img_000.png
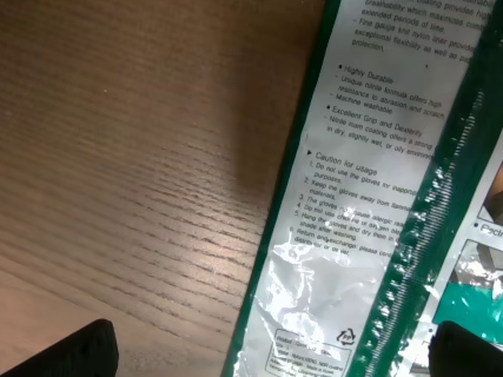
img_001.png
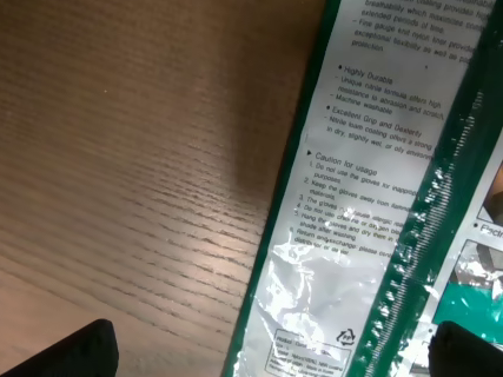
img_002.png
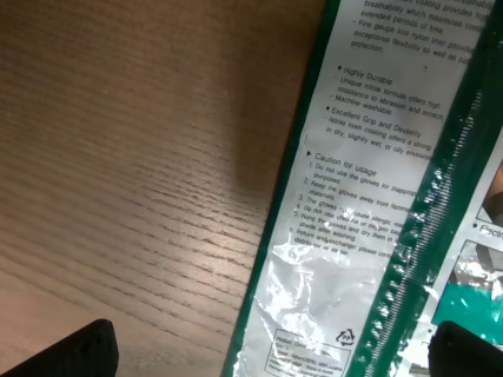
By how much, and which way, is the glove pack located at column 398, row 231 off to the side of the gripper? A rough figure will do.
2in to the right
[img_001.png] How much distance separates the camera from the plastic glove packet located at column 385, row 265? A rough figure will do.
approx. 6in
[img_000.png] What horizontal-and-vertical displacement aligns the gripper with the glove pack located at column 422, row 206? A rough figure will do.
2in to the right, then 0in up
